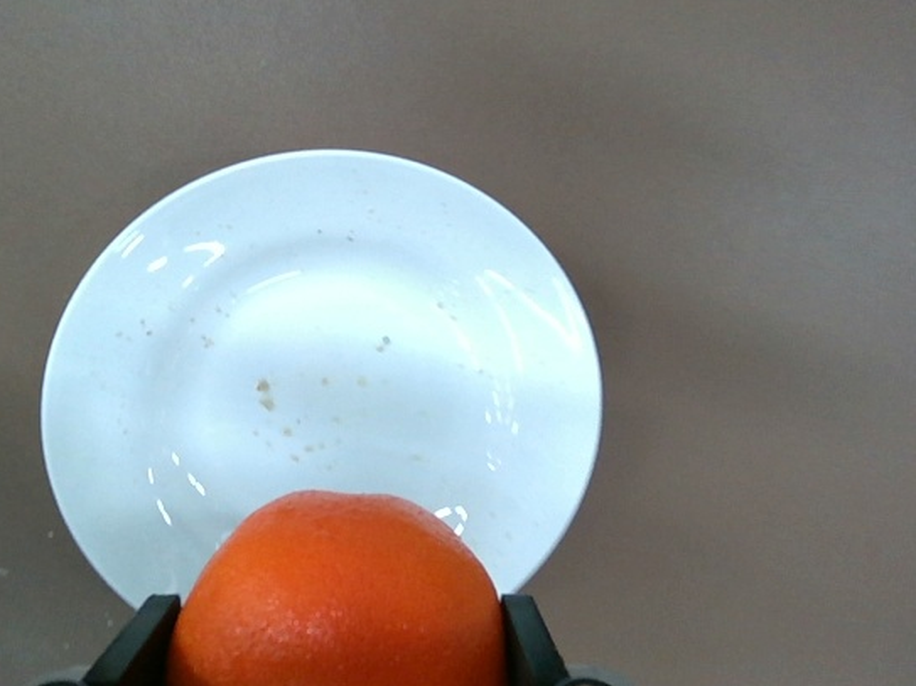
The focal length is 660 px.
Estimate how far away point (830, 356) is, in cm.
32.4
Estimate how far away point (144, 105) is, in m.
0.253
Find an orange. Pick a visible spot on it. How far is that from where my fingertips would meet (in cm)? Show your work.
Where the fingertips would meet: pixel (340, 618), depth ≈ 16.4 cm
Orange: pixel (336, 632), depth ≈ 12.0 cm
Ahead = object depth - fingertip depth = 12.0 - 16.4 = -4.4 cm
Right of the fingertips ≈ 0.2 cm
Down from the fingertips ≈ -1.4 cm
Total distance = sqrt(ahead^2 + right^2 + down^2) = sqrt((-4.4)^2 + 0.2^2 + (-1.4)^2) = 4.6 cm
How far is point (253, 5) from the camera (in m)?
0.248
